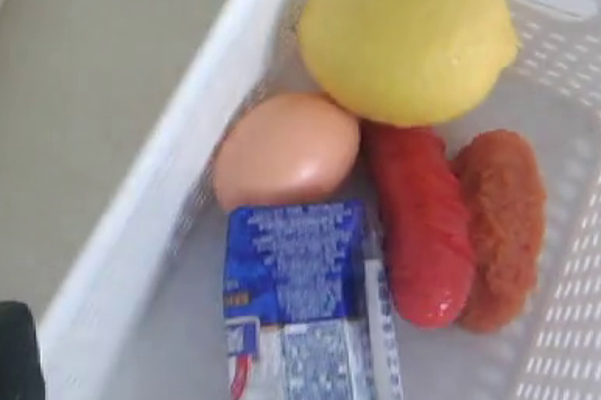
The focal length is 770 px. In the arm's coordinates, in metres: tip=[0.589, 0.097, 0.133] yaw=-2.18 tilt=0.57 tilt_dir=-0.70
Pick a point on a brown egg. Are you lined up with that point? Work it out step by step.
Brown egg: pixel (290, 151)
Where the gripper would land: (307, 325)
Offset right in the image: about -0.006 m
Offset up in the image: about 0.054 m
Image right, in the arm's axes = (cos(yaw), sin(yaw)) = (cos(-2.18), sin(-2.18)) = (-0.572, -0.820)
Image up, in the arm's axes = (-sin(yaw), cos(yaw)) = (0.820, -0.572)
Move = offset right * image right + offset up * image up = -0.006 * (-0.572, -0.820) + 0.054 * (0.820, -0.572) = (0.048, -0.026) m
Goal = tip + move = (0.589, 0.097) + (0.048, -0.026) = (0.637, 0.071) m
Distance to move = sqrt(0.048^2 + (-0.026)^2) = 0.055 m
Lined up (within 0.02 m)? 0.055 >= 0.02, so no
